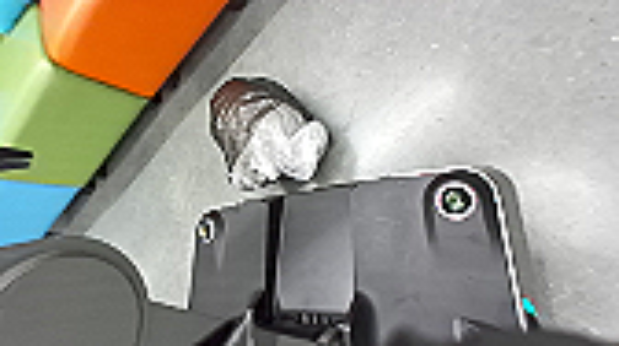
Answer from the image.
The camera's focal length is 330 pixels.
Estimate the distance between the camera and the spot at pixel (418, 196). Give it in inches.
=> Its depth is about 20.6 inches.
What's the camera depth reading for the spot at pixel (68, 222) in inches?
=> It's roughly 71.7 inches from the lens.
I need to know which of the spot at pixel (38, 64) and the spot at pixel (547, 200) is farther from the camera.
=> Probably the spot at pixel (38, 64).
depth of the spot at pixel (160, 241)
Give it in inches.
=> The camera is 52.6 inches from the spot at pixel (160, 241).
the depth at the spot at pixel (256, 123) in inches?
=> It's roughly 32.4 inches from the lens.
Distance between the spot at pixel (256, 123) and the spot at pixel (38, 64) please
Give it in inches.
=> roughly 31.9 inches
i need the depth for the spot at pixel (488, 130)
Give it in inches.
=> It's roughly 29.1 inches from the lens.
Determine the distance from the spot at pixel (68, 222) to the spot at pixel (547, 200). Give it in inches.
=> Roughly 84.5 inches in a straight line.
